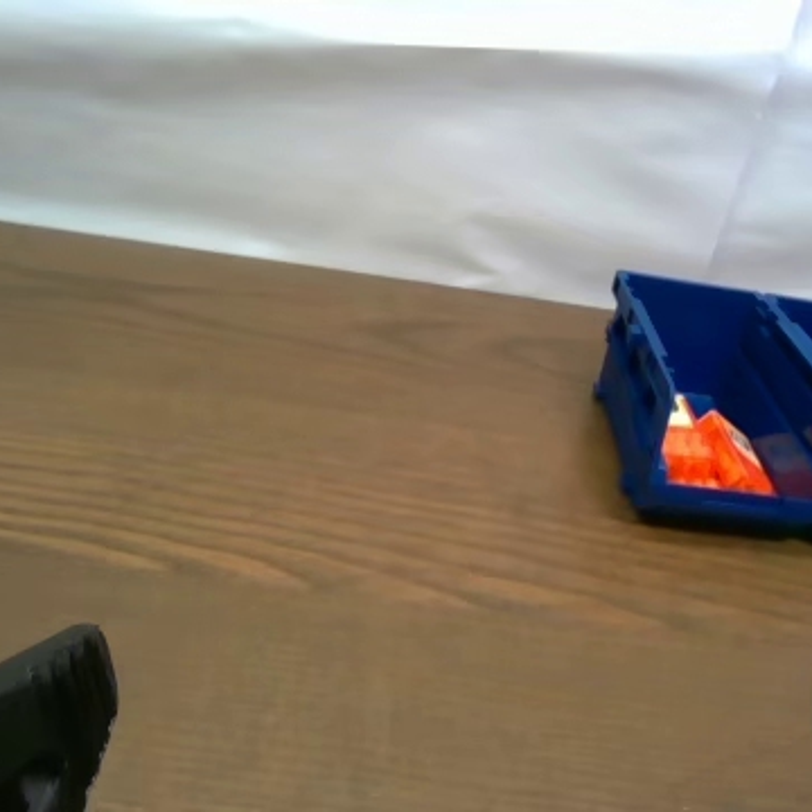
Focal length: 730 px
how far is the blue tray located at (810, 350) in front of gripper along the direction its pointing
Roughly 31.4 centimeters.

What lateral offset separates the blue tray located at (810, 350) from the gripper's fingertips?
Right 17.8 centimeters.

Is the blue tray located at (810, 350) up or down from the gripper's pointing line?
Down.

